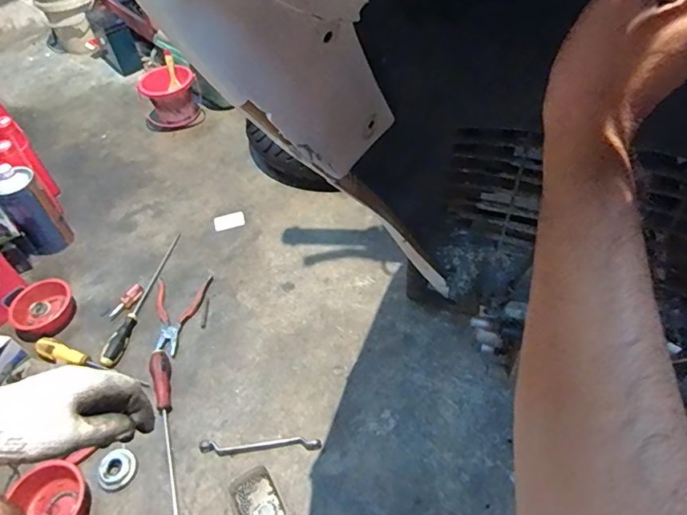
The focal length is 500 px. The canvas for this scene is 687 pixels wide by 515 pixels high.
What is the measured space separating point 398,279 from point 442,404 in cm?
27.7

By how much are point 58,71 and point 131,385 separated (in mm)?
1798

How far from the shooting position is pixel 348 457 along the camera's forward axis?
2.718ft

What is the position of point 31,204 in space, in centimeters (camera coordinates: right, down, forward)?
(-69.6, -11.8, 109.0)

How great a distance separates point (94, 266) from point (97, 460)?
0.474 metres

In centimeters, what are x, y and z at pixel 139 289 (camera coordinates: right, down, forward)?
(-44.0, 6.8, 106.6)

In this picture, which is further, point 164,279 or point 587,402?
point 164,279

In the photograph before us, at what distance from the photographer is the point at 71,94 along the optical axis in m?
1.680

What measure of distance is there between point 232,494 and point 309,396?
0.195 m

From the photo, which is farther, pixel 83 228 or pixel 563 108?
pixel 83 228

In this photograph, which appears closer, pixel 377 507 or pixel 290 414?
pixel 377 507

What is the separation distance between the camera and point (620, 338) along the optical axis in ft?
0.775

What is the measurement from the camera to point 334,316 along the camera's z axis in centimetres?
100.7

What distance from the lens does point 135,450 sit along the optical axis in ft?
2.827

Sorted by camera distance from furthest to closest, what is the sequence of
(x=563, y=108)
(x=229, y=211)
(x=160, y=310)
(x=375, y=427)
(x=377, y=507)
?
(x=229, y=211), (x=160, y=310), (x=375, y=427), (x=377, y=507), (x=563, y=108)

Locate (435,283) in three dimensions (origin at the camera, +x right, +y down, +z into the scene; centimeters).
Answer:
(12.0, 3.4, 65.6)

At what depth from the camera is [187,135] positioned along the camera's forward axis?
146.8cm

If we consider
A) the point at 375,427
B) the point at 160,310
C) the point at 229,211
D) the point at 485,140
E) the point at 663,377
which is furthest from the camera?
the point at 229,211

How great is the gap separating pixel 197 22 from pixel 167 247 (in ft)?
3.407

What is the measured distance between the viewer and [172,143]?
4.736ft

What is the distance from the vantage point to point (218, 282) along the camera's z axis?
1.079 meters

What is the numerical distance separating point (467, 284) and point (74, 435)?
463 millimetres

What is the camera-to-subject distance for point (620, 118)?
0.835 ft
